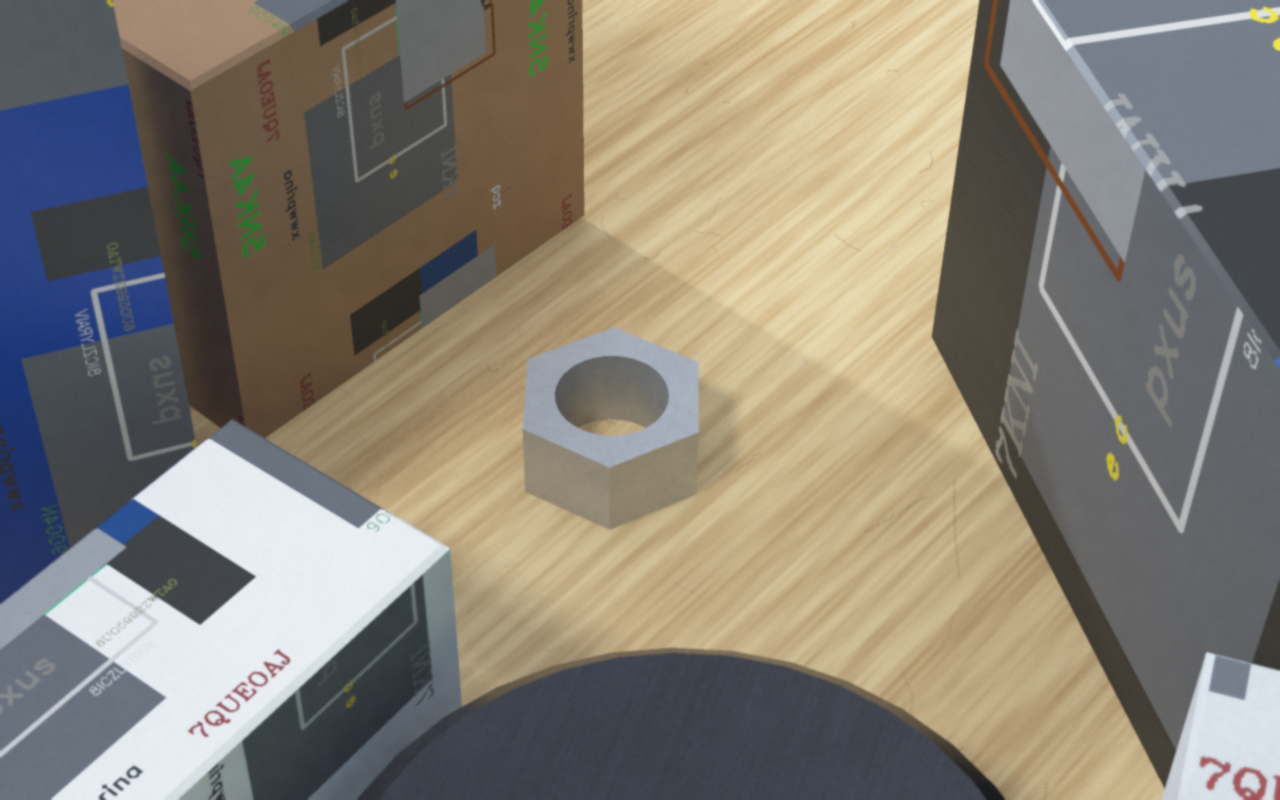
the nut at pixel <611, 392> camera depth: 33.6 cm.
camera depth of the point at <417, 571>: 26.0 cm.
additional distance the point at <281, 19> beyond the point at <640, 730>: 4.2 cm.
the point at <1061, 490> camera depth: 30.9 cm.
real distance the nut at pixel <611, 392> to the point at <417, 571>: 8.2 cm.
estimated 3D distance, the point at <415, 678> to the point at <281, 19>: 9.2 cm.
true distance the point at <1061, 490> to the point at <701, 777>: 8.4 cm.
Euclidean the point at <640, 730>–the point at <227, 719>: 4.7 cm.
